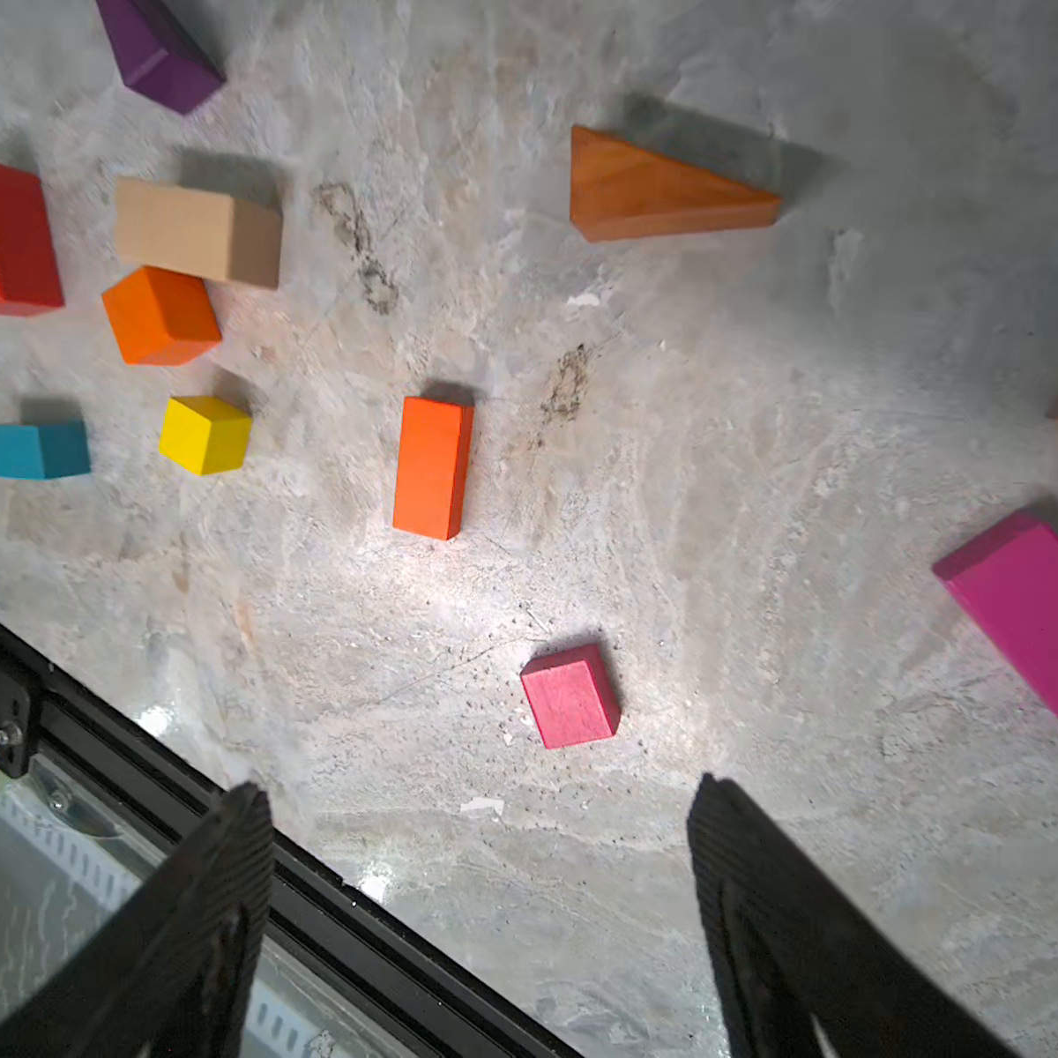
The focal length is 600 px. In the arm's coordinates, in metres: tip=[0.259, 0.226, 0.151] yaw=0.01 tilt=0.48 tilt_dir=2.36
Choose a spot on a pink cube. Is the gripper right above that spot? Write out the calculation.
Pink cube: pixel (571, 697)
Where the gripper would land: (600, 616)
Offset right in the image: about -0.008 m
Offset up in the image: about -0.028 m
Image right, in the arm's axes = (cos(yaw), sin(yaw)) = (cos(0.01), sin(0.01)) = (1.000, 0.010)
Image up, in the arm's axes = (-sin(yaw), cos(yaw)) = (-0.010, 1.000)
Move = offset right * image right + offset up * image up = -0.008 * (1.000, 0.010) + (-0.028) * (-0.010, 1.000) = (-0.008, -0.028) m
New position = tip + move = (0.259, 0.226) + (-0.008, -0.028) = (0.251, 0.198) m
Distance to move = sqrt((-0.008)^2 + (-0.028)^2) = 0.029 m
Lined up (within 0.02 m)? 0.029 >= 0.02, so no
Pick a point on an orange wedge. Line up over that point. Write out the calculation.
Orange wedge: pixel (655, 188)
Where the gripper would land: (600, 616)
Offset right in the image: about 0.015 m
Offset up in the image: about 0.133 m
Image right, in the arm's axes = (cos(yaw), sin(yaw)) = (cos(0.01), sin(0.01)) = (1.000, 0.010)
Image up, in the arm's axes = (-sin(yaw), cos(yaw)) = (-0.010, 1.000)
Move = offset right * image right + offset up * image up = 0.015 * (1.000, 0.010) + 0.133 * (-0.010, 1.000) = (0.014, 0.133) m
New position = tip + move = (0.259, 0.226) + (0.014, 0.133) = (0.273, 0.359) m
Distance to move = sqrt(0.014^2 + 0.133^2) = 0.134 m
Lined up already (within 0.02 m)? 0.134 >= 0.02, so no
